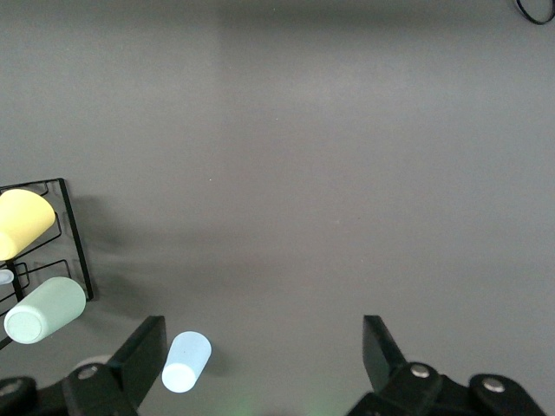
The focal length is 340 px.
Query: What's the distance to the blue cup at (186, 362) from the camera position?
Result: 56.0 cm
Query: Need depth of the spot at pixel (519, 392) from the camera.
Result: 9.3 cm
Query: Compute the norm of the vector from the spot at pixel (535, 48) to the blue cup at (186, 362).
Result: 75.9 cm
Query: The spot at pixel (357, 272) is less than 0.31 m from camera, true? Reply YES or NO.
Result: NO
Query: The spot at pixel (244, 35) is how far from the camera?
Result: 52.1 cm
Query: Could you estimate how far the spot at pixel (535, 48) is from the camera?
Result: 52.6 cm
